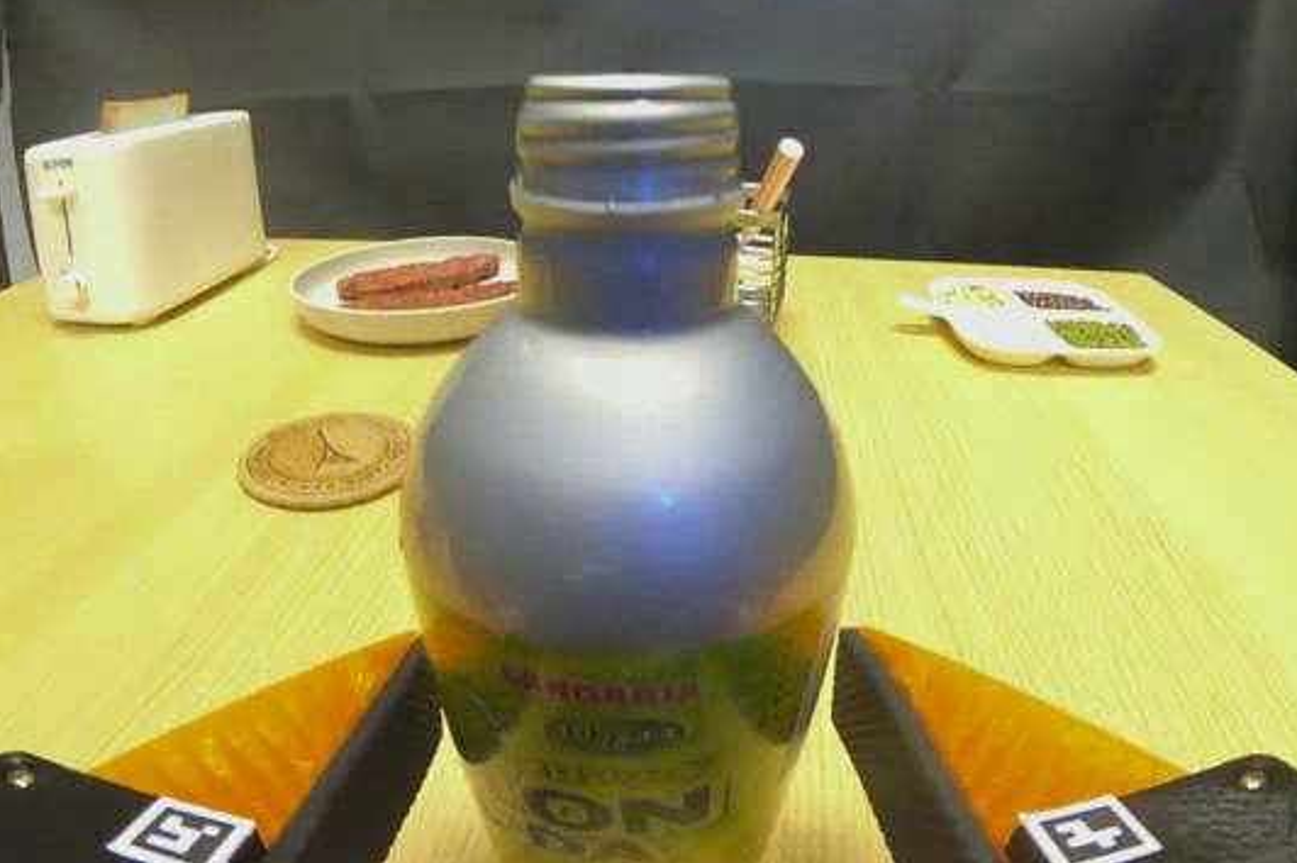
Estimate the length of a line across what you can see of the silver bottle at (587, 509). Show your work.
Real span: about 5.6 cm
Edges: (405, 509), (852, 509)
Span in the image = 852 - 405 = 447 px
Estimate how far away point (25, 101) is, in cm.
90.9
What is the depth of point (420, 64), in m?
0.800
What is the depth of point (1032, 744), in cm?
9.3
